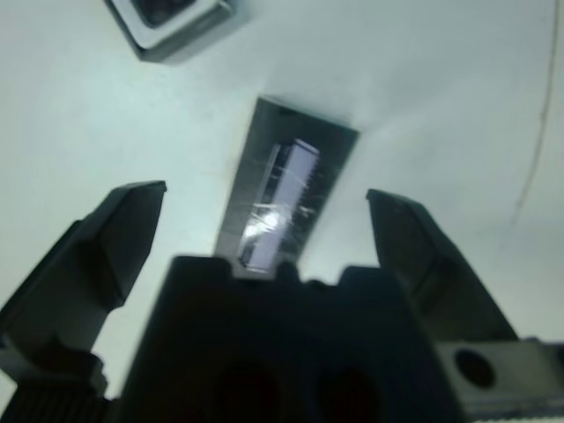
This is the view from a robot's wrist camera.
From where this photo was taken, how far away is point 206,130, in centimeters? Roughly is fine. 16 centimeters
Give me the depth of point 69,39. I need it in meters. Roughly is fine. 0.15 meters
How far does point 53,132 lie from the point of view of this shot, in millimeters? 169 millimeters
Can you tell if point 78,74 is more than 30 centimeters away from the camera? No
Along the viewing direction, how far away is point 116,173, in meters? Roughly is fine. 0.18 meters
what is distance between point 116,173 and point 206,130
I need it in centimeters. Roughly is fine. 7 centimeters
